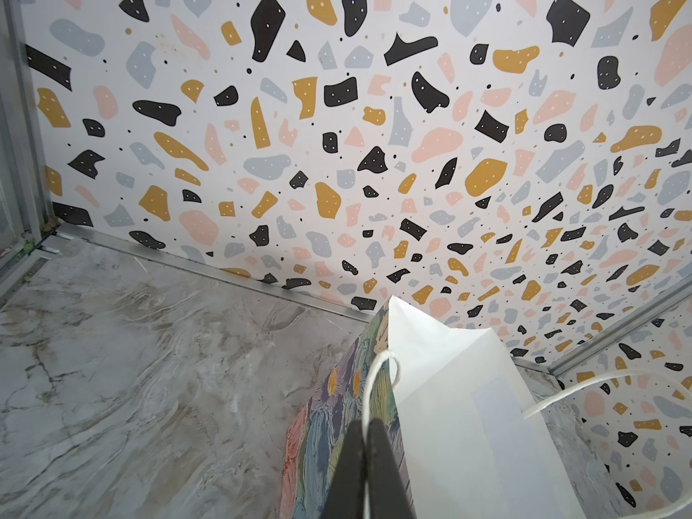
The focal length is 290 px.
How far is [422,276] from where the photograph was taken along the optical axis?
0.58 metres

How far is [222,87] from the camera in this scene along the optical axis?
0.36 meters

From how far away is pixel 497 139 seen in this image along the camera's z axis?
16.61 inches

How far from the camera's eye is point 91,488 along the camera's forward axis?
0.28 metres

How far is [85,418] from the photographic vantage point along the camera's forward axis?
12.15 inches

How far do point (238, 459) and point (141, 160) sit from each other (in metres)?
0.38

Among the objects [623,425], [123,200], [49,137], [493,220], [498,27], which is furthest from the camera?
[623,425]

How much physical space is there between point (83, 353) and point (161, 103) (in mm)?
288

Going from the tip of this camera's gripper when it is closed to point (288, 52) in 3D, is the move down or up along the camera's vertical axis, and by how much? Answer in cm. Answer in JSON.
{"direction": "up", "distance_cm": 27.5}

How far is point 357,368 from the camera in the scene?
204mm

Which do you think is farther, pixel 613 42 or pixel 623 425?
pixel 623 425

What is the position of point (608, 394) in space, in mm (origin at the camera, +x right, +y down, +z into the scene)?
(698, 334, 707)

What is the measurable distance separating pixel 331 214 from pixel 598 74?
40.9 centimetres

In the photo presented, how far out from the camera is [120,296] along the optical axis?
16.12 inches

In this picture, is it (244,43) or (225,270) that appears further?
(225,270)

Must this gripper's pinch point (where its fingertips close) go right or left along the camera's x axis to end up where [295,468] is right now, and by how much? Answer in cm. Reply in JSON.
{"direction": "left", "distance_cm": 5.3}

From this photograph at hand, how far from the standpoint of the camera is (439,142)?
418 millimetres

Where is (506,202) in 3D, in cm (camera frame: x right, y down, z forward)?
(27.8, -9.0, 48.7)

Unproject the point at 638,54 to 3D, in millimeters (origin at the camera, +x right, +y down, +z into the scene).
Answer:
(382, -249, 365)

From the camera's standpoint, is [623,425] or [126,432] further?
[623,425]

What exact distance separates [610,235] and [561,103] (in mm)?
312

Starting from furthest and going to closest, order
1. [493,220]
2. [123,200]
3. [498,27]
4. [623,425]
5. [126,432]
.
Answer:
[623,425] > [493,220] > [123,200] > [498,27] > [126,432]

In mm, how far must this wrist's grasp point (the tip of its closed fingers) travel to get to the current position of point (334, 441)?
119

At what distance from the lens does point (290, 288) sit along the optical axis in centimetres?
58.3

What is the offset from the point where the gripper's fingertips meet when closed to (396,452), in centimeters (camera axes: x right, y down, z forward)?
(1.7, 2.2, 2.7)

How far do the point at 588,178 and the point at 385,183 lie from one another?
1.144ft

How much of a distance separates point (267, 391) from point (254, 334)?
0.288ft
